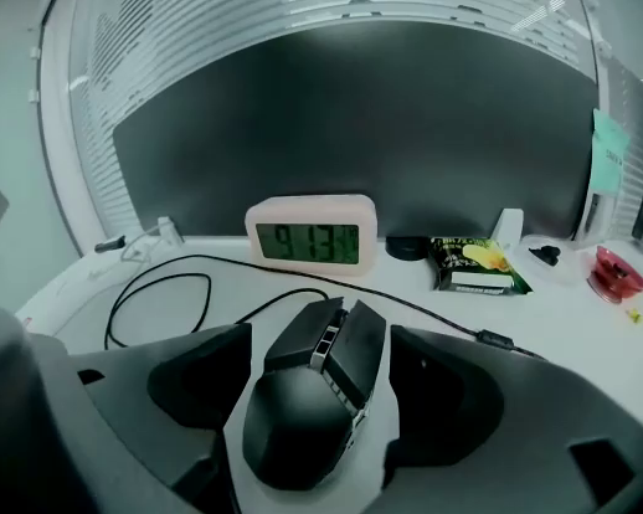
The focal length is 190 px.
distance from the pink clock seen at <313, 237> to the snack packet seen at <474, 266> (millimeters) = 159
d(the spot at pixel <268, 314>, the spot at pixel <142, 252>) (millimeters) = 339
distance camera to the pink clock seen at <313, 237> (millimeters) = 183
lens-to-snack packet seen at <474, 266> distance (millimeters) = 152
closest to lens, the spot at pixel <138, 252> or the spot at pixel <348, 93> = spot at pixel <348, 93>
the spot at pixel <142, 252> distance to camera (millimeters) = 284
